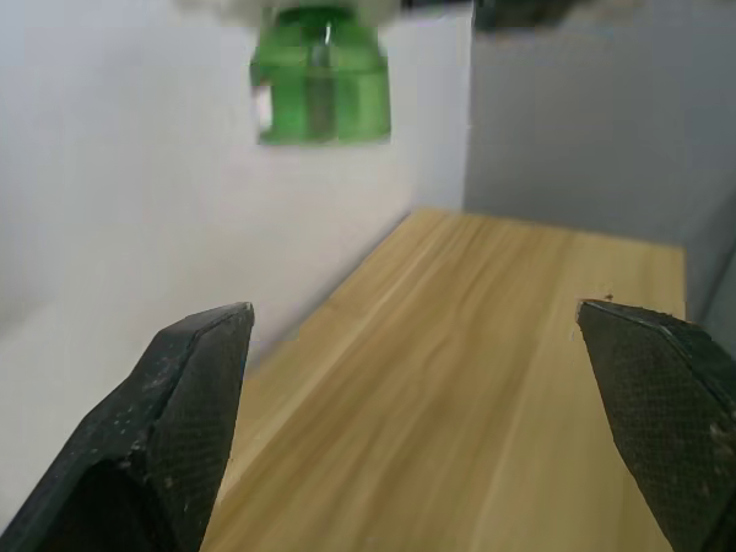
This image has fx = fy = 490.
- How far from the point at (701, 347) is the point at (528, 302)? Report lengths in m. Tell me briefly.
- Looks like 0.33 metres.
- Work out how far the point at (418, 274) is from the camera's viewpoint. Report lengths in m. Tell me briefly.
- The depth is 0.44 metres.
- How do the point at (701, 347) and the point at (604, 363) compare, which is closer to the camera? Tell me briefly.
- The nearer one is the point at (701, 347).
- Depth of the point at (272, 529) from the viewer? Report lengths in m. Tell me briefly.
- Around 0.25 metres.
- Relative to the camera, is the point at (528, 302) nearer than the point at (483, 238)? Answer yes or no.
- Yes.
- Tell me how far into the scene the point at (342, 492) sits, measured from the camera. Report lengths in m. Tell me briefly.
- It's roughly 0.26 metres from the lens.
